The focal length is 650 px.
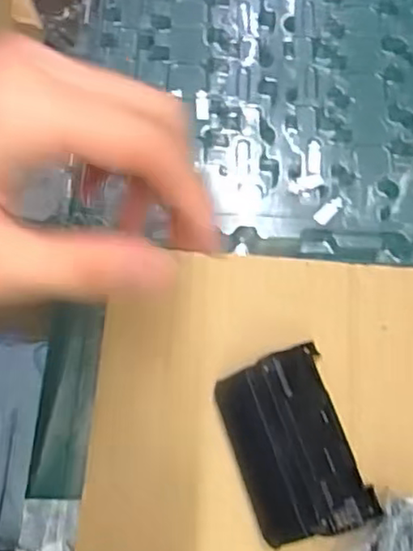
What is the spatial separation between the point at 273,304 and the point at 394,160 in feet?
0.334

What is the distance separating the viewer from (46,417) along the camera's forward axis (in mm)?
282

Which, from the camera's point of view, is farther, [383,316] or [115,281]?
[383,316]

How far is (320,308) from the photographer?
0.975 ft

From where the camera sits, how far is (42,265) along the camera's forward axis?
20.1 cm

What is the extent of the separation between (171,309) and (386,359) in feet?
0.324

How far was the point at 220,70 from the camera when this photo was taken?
340 mm

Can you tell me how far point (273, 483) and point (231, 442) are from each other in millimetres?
26

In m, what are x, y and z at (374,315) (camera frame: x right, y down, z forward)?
(0.077, 0.018, 0.296)

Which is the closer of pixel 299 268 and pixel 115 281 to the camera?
pixel 115 281

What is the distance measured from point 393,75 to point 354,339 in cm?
14.8

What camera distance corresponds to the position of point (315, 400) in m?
0.265

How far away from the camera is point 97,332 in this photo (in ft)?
0.946

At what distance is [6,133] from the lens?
7.32 inches

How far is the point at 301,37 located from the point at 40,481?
25.7cm

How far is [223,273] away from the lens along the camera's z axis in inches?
11.63

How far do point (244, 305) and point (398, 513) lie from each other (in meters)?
0.105

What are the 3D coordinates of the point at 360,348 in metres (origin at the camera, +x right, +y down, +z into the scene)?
(0.070, 0.032, 0.293)

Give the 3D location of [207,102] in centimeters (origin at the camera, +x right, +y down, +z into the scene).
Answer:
(0.1, -9.1, 33.6)

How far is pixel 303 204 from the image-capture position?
0.319m
